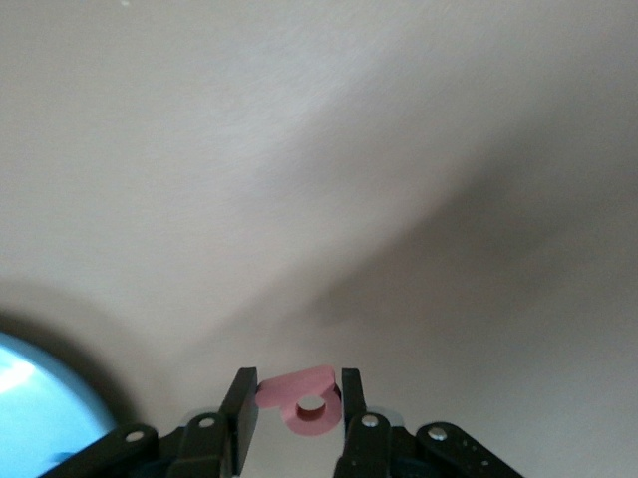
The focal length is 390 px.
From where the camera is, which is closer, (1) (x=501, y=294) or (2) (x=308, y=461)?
(1) (x=501, y=294)

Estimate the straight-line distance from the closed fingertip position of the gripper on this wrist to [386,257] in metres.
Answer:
0.08

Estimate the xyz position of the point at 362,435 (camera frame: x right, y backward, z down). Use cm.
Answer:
(1.1, -10.9, 5.5)

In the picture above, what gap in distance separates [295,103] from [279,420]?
189mm

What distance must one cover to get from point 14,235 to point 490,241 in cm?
26.5

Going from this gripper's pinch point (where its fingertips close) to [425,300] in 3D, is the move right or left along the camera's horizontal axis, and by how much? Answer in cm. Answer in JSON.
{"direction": "right", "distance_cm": 6.6}

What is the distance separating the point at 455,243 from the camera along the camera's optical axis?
20.0 centimetres

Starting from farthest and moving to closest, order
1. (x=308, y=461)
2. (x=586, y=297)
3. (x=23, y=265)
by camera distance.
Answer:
(x=308, y=461) > (x=23, y=265) > (x=586, y=297)

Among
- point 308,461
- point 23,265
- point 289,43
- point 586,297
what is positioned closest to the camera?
point 289,43

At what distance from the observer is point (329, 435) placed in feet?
0.80

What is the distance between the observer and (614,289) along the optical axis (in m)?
0.20

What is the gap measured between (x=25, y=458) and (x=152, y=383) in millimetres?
117

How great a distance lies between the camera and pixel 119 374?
243 mm

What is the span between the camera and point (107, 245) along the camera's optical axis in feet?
0.71

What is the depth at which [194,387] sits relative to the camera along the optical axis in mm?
241

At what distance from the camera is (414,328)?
0.22 meters

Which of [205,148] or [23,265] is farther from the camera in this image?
[23,265]

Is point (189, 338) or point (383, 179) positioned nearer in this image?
point (383, 179)

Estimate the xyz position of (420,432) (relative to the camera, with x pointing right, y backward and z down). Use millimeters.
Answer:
(28, -109, 54)

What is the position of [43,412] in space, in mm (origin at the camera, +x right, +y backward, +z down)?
(-183, -252, 112)

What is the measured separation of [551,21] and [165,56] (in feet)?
0.58

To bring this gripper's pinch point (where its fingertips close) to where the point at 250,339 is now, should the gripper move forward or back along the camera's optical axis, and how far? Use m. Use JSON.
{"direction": "forward", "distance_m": 0.063}

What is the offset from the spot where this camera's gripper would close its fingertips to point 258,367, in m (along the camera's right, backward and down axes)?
(-0.028, -0.068, 0.013)

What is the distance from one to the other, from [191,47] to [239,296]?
0.13 m

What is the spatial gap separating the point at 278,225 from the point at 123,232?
0.290 feet

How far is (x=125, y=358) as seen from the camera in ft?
0.78

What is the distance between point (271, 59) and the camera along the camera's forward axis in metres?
0.18
